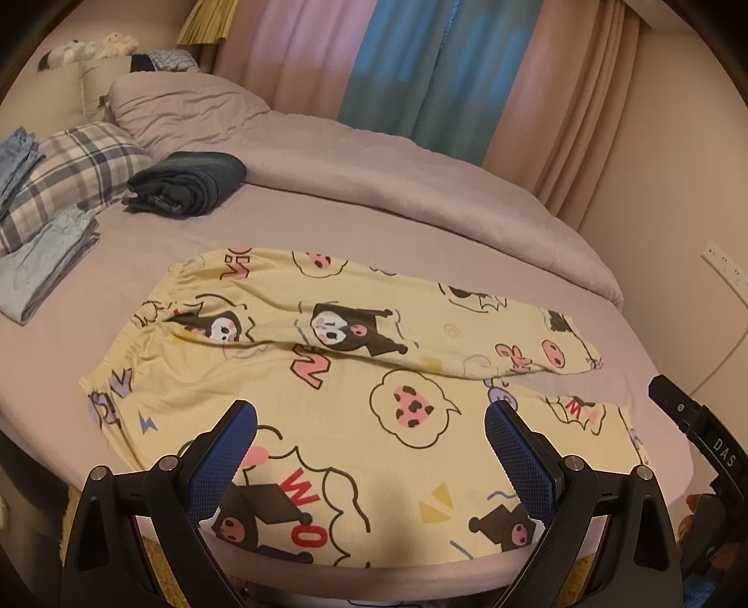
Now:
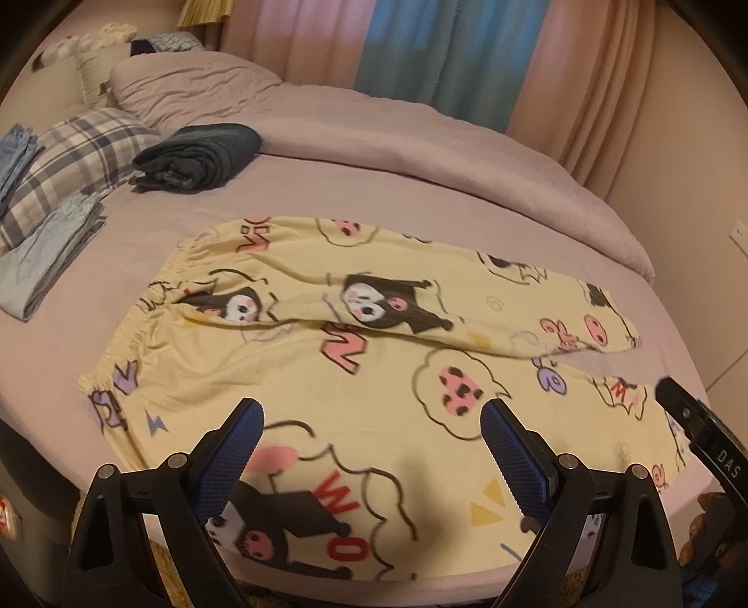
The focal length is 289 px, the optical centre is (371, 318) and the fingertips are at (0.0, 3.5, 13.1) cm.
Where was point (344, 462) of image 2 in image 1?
[308, 462]
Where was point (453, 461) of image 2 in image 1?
[404, 466]
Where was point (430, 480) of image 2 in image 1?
[383, 481]
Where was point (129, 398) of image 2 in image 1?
[124, 400]
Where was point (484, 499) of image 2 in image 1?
[432, 500]
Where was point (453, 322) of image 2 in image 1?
[408, 347]
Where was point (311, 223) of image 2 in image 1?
[287, 255]
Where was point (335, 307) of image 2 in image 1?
[304, 331]
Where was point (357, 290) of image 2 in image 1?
[324, 317]
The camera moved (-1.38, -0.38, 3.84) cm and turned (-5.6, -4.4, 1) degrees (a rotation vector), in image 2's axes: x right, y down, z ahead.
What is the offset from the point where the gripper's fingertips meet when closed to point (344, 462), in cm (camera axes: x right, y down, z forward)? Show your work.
Match in image 1: (308, 462)
Lens distortion: too large to triangulate
Depth by eye ≈ 17.2 cm
Right of the camera ≈ -1.8 cm
Down from the camera ≈ 9.4 cm
From the fingertips = (right, down, depth) - fingertips = (-1.8, 9.4, 17.2) - (0.0, 3.5, 13.1) = (-1.8, 5.9, 4.1) cm
Between the fingers? no
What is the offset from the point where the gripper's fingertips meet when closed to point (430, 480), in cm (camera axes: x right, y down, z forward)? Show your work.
Match in image 1: (383, 481)
Lens distortion: large, but it has little effect on this depth
Corrected for the turn = (383, 481) rotated by (5.6, 4.4, -1) degrees = (407, 446)
Shift in y = 446 - 480 = -34 px
Pixels from centre = 446 - 318 = 128 px
Depth = (focal length · move down - pixels from centre · move ahead) / shift = (289 · (-0.38) - 128 · 3.84) / (-34) = (-109.82 - 491.52) / (-34) = -601.34 / (-34) = 17.7 cm
Right of the camera ≈ 4.1 cm
Down from the camera ≈ 11.3 cm
From the fingertips = (right, down, depth) - fingertips = (4.1, 11.3, 17.7) - (0.0, 3.5, 13.1) = (4.1, 7.8, 4.6) cm
Between the fingers? no
